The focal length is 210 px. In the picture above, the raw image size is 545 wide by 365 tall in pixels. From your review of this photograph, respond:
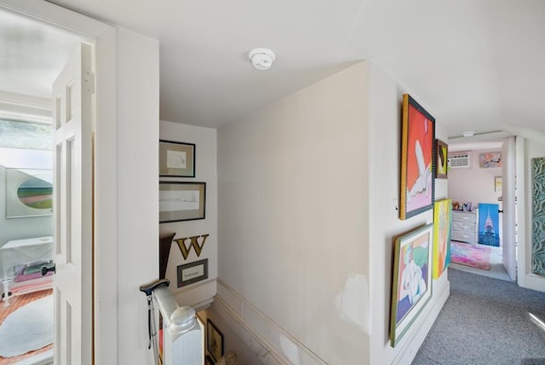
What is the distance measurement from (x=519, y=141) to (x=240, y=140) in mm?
3888

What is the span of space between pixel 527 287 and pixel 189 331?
440cm

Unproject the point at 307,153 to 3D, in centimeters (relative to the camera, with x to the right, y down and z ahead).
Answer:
(26, -21, 147)

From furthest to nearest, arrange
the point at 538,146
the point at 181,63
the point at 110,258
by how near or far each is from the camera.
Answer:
the point at 538,146 → the point at 181,63 → the point at 110,258

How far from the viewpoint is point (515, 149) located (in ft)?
9.56

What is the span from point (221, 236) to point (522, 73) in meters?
2.85

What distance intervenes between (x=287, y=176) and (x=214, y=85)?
0.85 m

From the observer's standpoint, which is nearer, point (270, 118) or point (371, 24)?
point (371, 24)

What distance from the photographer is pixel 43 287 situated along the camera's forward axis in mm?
1742

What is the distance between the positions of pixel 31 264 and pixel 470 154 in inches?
304

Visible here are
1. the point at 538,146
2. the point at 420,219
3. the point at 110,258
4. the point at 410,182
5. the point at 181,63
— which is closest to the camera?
the point at 110,258

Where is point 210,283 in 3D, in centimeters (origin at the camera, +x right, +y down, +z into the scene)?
(-76, 126, 264)

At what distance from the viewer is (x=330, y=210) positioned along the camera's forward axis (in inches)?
52.2

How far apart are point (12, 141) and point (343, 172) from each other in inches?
93.0

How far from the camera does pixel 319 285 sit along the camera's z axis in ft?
4.61

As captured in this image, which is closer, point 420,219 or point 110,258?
point 110,258

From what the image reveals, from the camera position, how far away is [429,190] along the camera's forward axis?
5.82 feet

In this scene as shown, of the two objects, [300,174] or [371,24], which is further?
[300,174]

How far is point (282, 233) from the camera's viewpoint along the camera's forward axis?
1.71 meters

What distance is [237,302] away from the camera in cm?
228

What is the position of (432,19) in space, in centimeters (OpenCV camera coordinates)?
(64, -65, 80)

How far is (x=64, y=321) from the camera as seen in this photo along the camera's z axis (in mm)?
1063

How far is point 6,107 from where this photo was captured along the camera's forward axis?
1503 mm
